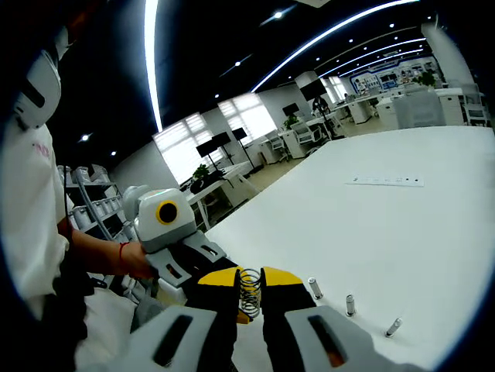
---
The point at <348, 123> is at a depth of 4.9 m.
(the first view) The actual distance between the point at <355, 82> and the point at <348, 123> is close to 2.6 m.
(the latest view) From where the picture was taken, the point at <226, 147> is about 4.8 m away.
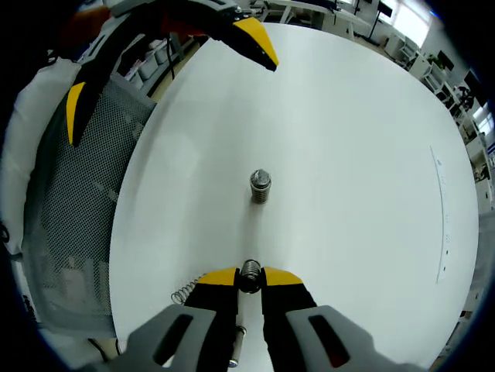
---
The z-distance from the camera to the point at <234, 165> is 0.2 m.
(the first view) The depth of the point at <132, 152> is 3.7 m.
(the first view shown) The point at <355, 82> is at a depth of 4.9 m.
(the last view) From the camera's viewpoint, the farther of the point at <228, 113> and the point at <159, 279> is the point at <228, 113>.
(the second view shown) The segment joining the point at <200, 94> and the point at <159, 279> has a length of 0.3 m.
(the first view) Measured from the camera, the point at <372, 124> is 3.4 m away.
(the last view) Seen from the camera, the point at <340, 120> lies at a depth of 0.2 m.
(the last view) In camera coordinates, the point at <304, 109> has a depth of 0.2 m.
